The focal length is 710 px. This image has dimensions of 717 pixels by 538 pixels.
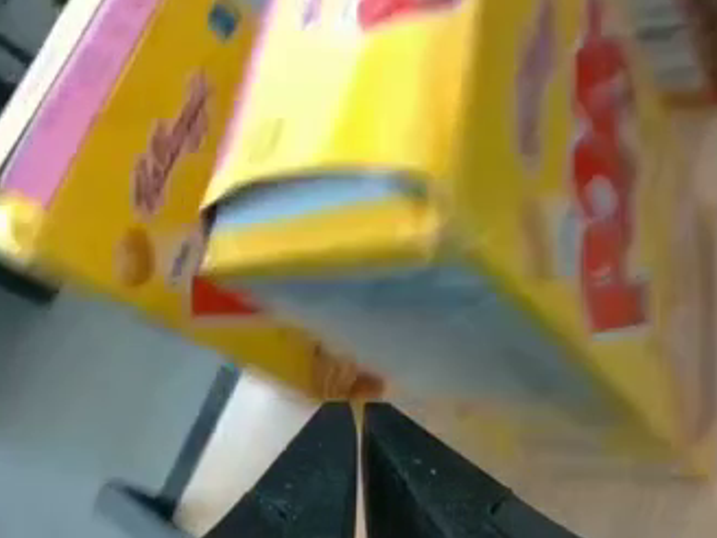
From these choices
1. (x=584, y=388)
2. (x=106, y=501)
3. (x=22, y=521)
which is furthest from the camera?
(x=22, y=521)

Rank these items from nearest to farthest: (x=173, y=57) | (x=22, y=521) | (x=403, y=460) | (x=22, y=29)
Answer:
(x=403, y=460)
(x=173, y=57)
(x=22, y=521)
(x=22, y=29)

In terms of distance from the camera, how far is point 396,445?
0.288 ft

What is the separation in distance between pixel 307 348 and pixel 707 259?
10.2 cm

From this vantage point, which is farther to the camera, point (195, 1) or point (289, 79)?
point (195, 1)

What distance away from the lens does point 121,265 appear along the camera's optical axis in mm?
146

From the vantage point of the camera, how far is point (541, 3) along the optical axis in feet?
0.338

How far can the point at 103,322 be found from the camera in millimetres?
2166

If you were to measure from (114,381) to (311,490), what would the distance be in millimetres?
2083

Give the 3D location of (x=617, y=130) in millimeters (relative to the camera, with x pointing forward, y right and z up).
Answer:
(126, 44, 23)

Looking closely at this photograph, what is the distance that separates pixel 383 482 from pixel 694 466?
0.101 meters

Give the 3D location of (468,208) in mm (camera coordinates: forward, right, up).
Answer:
(79, 12, 6)

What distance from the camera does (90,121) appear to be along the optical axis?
0.138 m

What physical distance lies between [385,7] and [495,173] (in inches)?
1.01

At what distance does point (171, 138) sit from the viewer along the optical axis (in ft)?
0.498

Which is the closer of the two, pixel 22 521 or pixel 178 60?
pixel 178 60

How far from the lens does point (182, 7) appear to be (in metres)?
0.149

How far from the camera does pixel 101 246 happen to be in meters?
0.142

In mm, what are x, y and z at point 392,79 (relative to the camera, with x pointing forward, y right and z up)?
(84, 4, 22)

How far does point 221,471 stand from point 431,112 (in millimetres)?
191

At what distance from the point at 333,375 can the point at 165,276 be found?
0.216 feet

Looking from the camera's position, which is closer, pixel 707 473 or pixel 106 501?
pixel 707 473

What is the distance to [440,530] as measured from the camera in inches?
2.60
